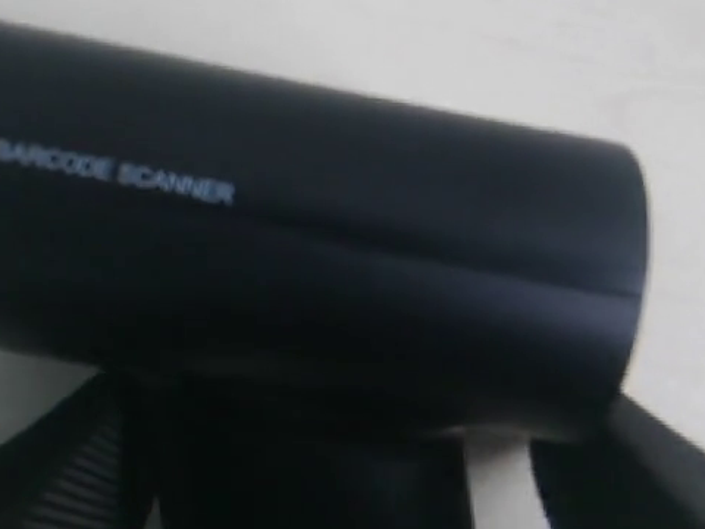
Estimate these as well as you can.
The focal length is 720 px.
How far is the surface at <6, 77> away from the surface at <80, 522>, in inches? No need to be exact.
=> It's about 2in.
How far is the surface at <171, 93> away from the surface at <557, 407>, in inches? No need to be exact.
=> It's about 2in.
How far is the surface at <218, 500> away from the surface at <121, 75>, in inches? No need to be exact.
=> It's about 2in.
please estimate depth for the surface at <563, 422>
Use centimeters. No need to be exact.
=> About 9cm from the camera.
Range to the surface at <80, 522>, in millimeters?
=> 90mm.
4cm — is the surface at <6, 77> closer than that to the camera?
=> nope
